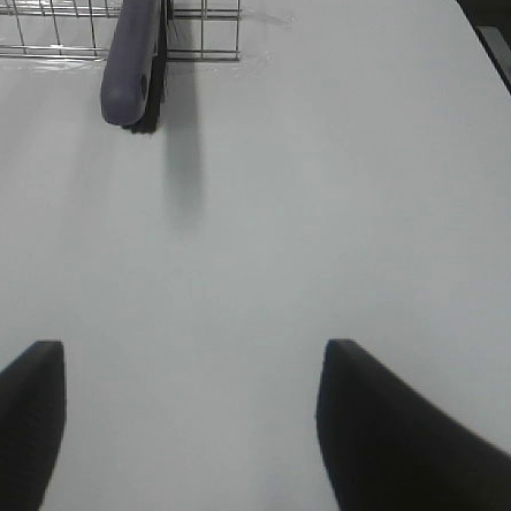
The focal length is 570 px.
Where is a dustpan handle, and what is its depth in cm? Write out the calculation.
Location: (124, 91)
Edge pixels: (111, 46), (153, 53)
Apparent size = sqrt((153 - 111)**2 + (53 - 46)**2) = 43 px
True size ~ 2.8 cm
Depth = focal length * true size / apparent size = 570 * 2.8 / 43 = 37.1 cm
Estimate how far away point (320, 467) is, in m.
0.346
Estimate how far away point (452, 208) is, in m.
0.476
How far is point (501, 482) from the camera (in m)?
0.070
